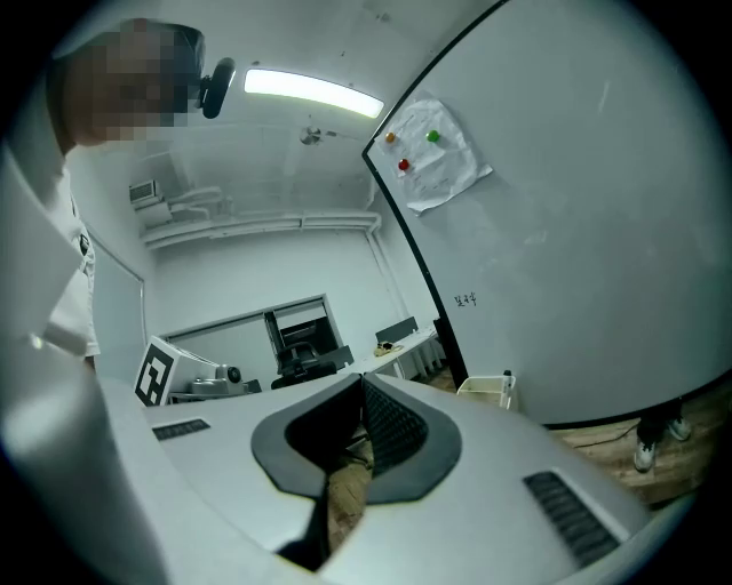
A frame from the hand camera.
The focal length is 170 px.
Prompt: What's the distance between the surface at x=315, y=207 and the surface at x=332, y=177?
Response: 0.58 m

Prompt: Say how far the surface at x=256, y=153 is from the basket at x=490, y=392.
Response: 2.92 m

